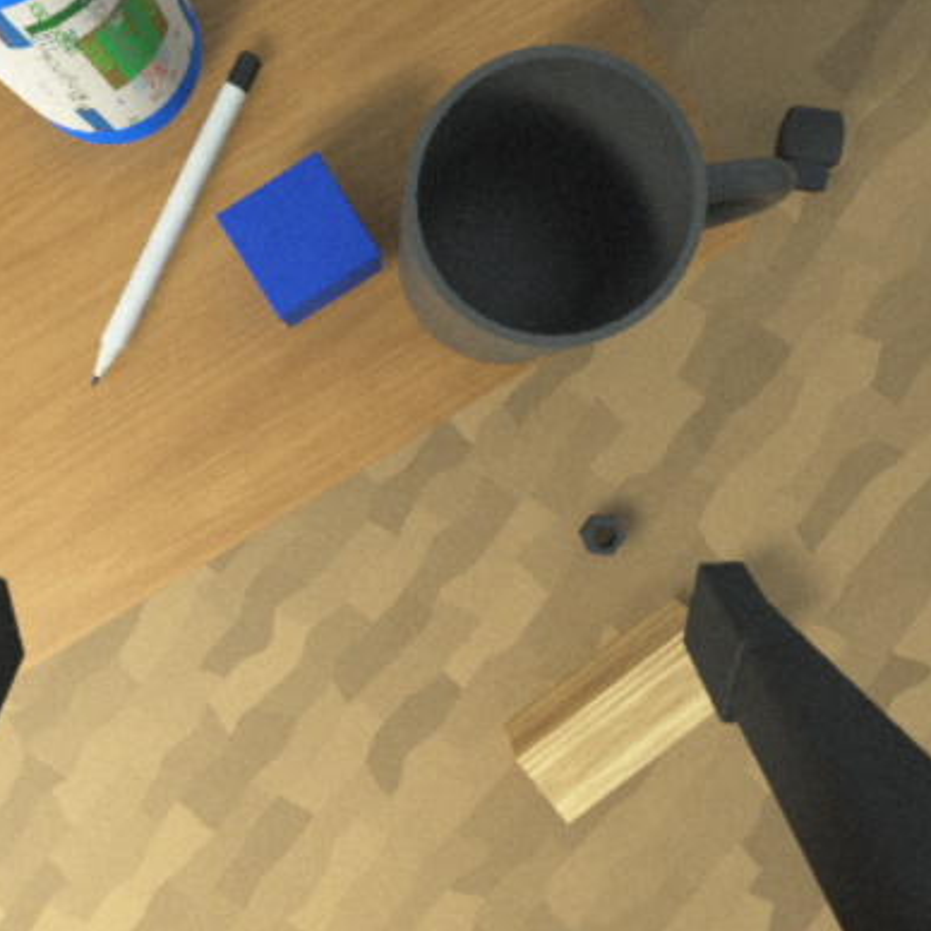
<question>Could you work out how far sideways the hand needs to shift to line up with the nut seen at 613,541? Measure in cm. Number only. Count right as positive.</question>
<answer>9.0</answer>
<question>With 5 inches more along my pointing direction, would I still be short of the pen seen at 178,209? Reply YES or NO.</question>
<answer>YES</answer>
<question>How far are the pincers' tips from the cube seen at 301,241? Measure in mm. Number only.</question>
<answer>163</answer>
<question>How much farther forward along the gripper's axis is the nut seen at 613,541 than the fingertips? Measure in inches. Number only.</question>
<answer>5.7</answer>
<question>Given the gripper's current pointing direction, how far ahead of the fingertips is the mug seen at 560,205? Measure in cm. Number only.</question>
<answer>19.6</answer>
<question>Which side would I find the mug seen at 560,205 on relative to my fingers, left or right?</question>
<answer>right</answer>
